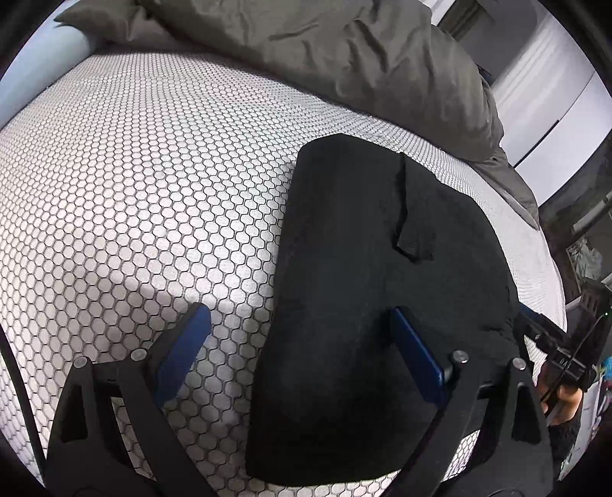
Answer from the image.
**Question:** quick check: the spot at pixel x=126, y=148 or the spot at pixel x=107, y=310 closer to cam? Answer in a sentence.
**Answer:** The spot at pixel x=107, y=310 sits closer.

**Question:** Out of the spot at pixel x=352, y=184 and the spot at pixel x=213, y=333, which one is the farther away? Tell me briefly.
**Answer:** Probably the spot at pixel x=352, y=184.

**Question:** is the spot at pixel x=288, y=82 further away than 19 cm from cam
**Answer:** yes

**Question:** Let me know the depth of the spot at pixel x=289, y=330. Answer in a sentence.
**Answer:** It's 11.3 cm away.

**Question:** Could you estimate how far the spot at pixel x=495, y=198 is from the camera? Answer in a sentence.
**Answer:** It's 51.8 cm away.

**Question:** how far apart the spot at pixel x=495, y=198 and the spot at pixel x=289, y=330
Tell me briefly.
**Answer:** approx 74.5 cm

